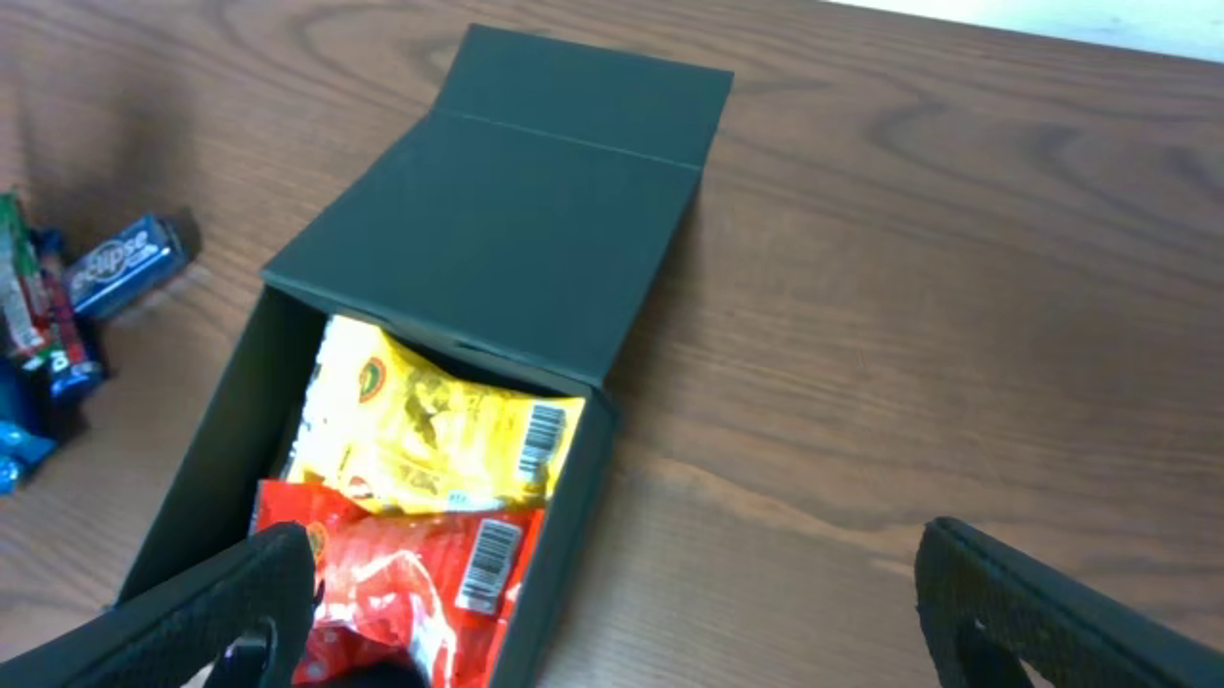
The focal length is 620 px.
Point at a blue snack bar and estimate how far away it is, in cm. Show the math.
Position in the image: (138, 258)
Endpoints: (71, 302), (175, 234)
Size in the image = √((175 − 71)² + (302 − 234)²) = 124 px
Real size ≈ 8.4 cm
Distance = focal length × real size / size in the image = 620 × 8.4 / 124 = 42.0 cm
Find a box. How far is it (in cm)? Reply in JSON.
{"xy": [486, 247], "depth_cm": 35.0}
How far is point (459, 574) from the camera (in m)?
0.298
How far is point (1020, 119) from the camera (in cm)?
38.5
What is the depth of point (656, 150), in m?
0.413
